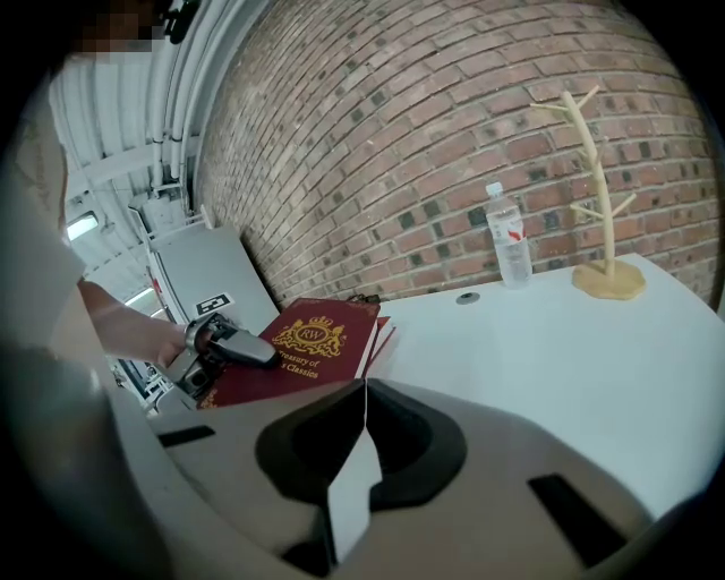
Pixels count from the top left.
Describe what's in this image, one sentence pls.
A fisheye view from a gripper shows a white table by a brick wall, with a book, a plastic bottle and a small wooden tree-shaped stand on it, and a person's arm at the left with a second gripper-like device.
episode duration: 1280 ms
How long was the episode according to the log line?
1280 ms
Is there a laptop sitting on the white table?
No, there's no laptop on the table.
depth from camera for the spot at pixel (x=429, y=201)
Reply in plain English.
The spot at pixel (x=429, y=201) sits about 39.9 centimetres away.
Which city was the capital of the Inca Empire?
The capital of the Inca Empire was Cusco.
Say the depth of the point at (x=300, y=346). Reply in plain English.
It's about 19.2 centimetres away.
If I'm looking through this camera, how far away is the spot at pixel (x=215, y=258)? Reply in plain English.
Somewhere near 82.3 centimetres.
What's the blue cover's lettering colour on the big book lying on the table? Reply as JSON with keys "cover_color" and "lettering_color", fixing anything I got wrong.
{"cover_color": "maroon", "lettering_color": "gold"}
